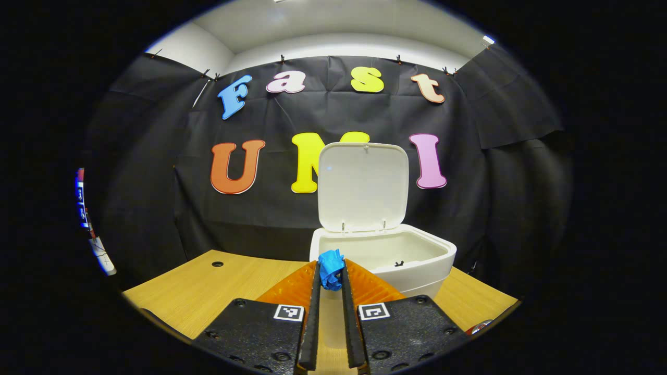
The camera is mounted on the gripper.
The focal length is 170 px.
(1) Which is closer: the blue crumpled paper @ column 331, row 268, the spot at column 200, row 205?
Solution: blue crumpled paper @ column 331, row 268
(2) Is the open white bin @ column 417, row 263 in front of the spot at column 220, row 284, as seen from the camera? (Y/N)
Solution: Y
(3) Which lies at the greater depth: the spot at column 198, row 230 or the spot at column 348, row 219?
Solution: spot at column 198, row 230
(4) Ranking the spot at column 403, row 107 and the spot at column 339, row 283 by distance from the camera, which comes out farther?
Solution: spot at column 403, row 107
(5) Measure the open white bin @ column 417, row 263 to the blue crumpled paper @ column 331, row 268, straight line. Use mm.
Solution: 91
